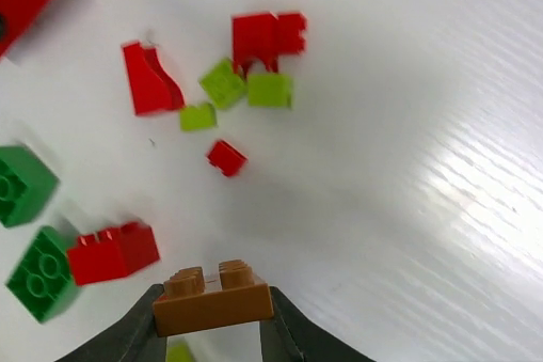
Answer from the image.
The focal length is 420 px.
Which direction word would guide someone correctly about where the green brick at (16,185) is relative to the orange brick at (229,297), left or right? left
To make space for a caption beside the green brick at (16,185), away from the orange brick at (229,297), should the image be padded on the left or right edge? left
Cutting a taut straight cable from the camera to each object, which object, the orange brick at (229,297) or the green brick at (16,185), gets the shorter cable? the orange brick
